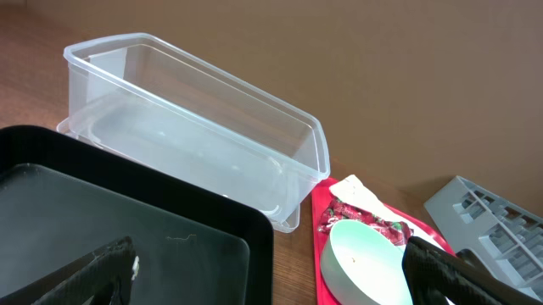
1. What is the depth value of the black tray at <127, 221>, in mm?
Looks like 273mm.
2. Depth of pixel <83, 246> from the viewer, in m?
I'd estimate 0.234m.
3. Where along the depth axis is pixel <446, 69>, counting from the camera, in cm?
That's 53.2cm.
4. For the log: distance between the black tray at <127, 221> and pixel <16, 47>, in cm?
About 37.7cm.
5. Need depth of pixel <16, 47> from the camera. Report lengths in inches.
Pixel <16, 47> sits about 16.7in away.
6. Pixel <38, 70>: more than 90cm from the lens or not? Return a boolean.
false
